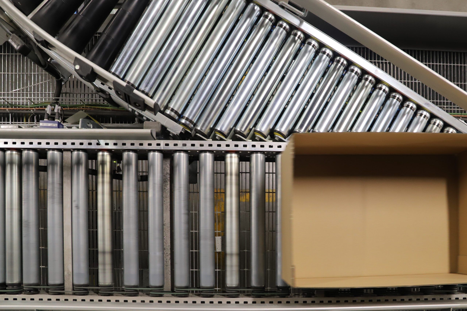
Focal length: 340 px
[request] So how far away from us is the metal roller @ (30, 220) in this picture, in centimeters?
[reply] 100.5 centimeters.
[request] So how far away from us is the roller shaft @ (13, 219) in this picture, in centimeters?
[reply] 100.7 centimeters.
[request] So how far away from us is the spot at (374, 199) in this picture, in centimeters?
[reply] 100.7 centimeters.
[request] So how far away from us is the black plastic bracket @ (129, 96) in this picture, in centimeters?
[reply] 98.6 centimeters.
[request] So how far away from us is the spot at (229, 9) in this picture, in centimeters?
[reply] 112.1 centimeters.
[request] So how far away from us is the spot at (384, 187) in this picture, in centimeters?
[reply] 101.1 centimeters.
